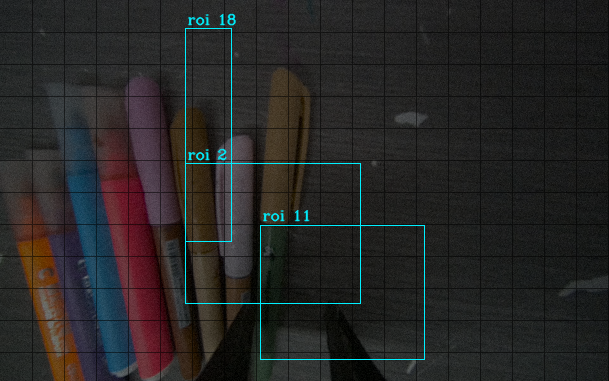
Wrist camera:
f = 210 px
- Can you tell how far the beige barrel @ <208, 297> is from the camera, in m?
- The beige barrel @ <208, 297> is at a depth of 0.100 m.
